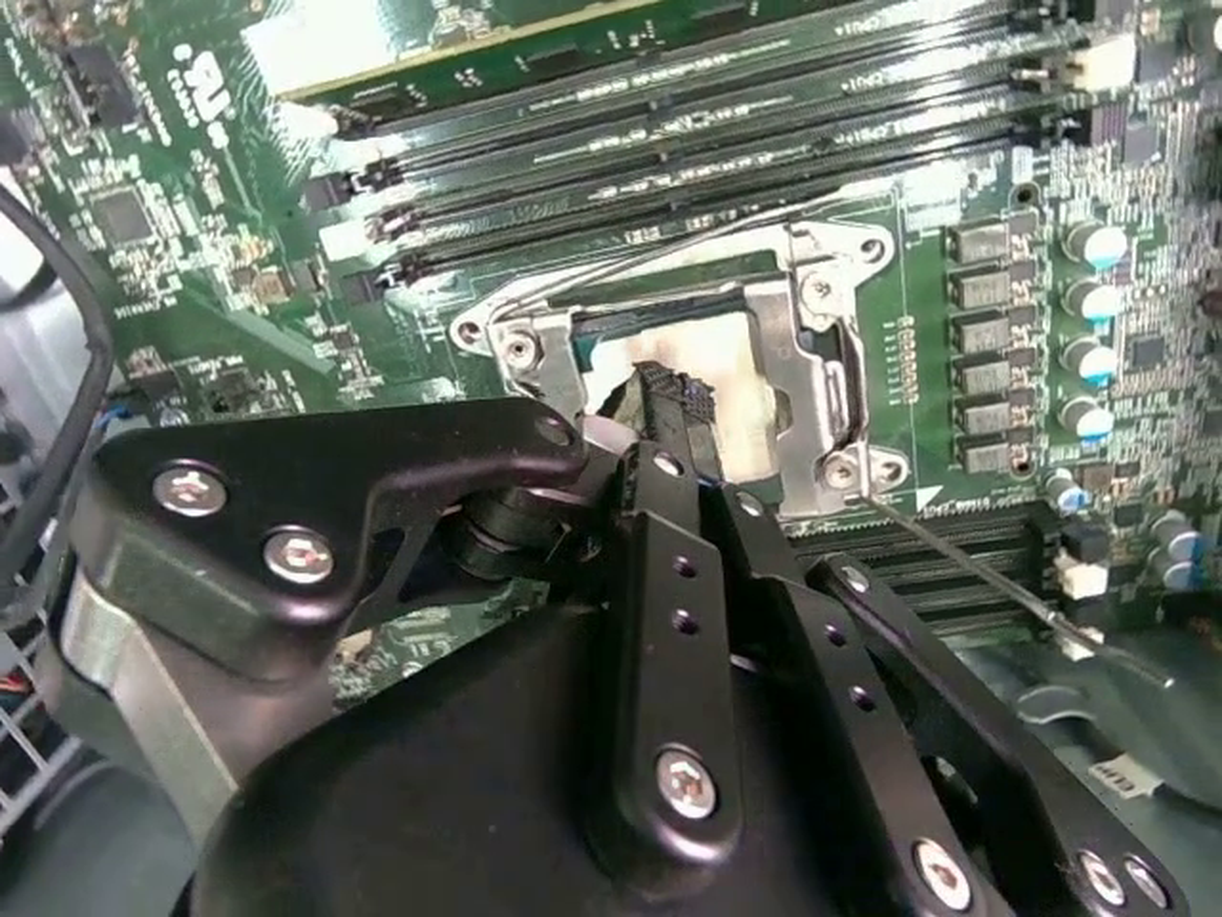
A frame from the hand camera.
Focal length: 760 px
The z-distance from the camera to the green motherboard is 173 millimetres.
